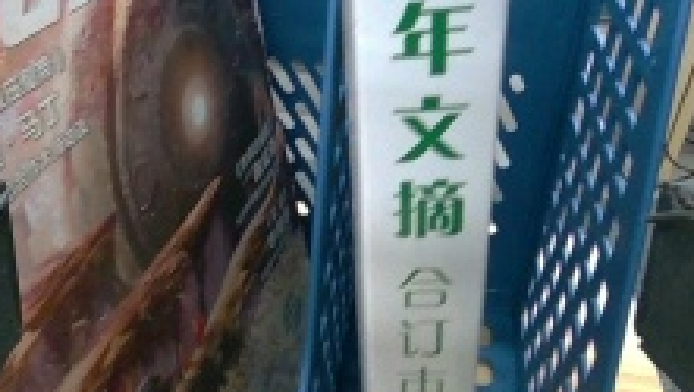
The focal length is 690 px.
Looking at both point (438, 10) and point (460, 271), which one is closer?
point (438, 10)

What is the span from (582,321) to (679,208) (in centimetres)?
15.5

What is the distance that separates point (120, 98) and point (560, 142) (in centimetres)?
19.0

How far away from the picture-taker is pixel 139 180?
0.18 metres

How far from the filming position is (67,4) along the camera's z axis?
144mm

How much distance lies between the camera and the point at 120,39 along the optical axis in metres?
0.17

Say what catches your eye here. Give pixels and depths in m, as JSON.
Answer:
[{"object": "reddish magazine cover", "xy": [80, 101], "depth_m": 0.152}]

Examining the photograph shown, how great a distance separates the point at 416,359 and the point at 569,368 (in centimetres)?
15.2

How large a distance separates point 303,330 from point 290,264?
4.0 centimetres

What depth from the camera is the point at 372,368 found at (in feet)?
0.35

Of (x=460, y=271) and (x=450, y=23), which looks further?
(x=460, y=271)

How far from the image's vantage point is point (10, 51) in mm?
129

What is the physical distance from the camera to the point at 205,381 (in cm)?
22.5

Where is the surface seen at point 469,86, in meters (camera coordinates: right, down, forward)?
(0.014, -0.013, 0.079)

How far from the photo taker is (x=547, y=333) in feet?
0.91

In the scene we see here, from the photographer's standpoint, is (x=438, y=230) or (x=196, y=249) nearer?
(x=438, y=230)

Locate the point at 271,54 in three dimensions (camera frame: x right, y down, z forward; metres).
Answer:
(-0.034, -0.063, 0.298)

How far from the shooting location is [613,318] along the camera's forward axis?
19.8 centimetres
